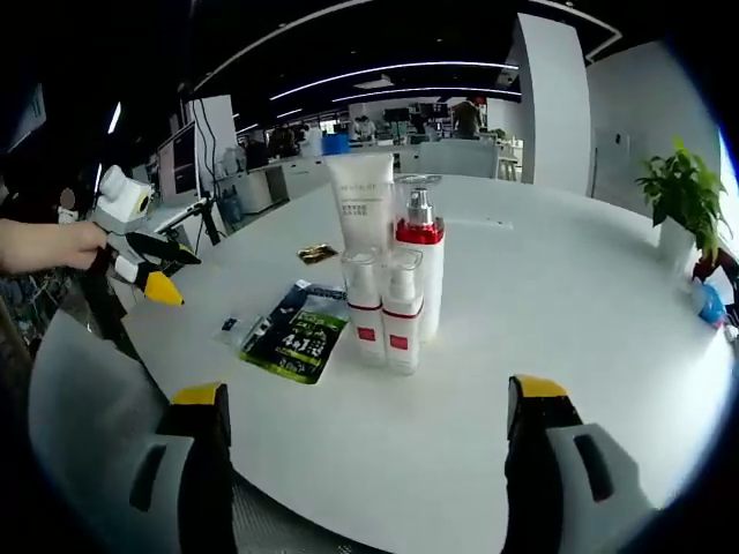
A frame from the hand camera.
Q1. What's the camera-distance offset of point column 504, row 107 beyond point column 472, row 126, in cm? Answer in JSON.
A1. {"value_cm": 61}

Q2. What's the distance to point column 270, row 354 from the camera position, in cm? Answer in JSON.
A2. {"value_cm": 25}

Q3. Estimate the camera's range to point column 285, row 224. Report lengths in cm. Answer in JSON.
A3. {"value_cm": 63}

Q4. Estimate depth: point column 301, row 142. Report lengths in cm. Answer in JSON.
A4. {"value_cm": 270}

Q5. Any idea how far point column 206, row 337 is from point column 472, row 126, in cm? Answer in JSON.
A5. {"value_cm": 427}

